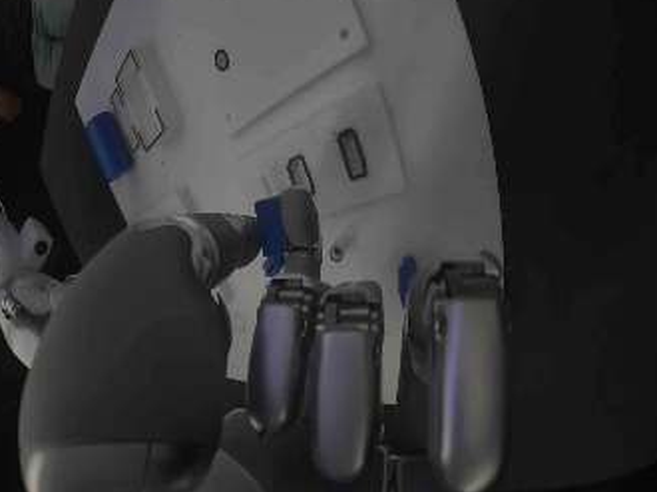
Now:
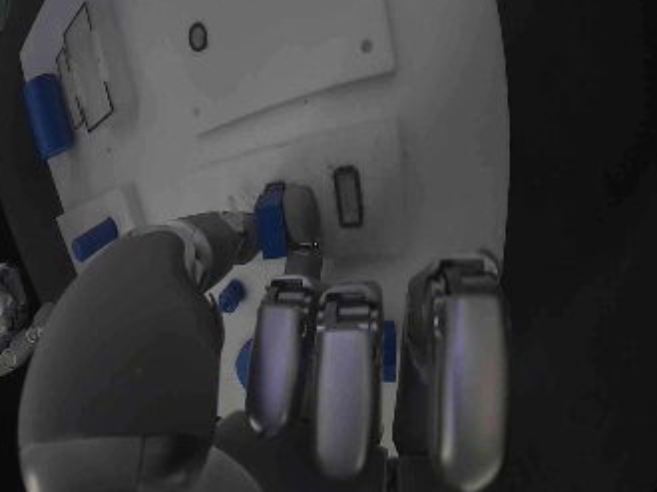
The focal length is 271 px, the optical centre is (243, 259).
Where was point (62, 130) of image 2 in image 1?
[122, 155]
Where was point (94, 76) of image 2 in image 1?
[145, 105]
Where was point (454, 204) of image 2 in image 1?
[441, 139]
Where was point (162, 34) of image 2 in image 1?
[194, 63]
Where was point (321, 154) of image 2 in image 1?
[326, 125]
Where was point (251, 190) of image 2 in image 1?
[278, 168]
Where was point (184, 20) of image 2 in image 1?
[209, 49]
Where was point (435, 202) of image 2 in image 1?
[424, 142]
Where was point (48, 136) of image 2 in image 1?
[110, 163]
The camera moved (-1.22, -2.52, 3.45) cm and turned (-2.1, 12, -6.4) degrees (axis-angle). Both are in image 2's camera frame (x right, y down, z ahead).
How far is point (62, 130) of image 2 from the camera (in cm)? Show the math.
Same point in image 1: (122, 155)
Lens distortion: too large to triangulate
Depth by eye ≈ 19.8 cm
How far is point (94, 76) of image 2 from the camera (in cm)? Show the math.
Same point in image 1: (145, 105)
Lens distortion: too large to triangulate
Depth by eye ≈ 15.3 cm
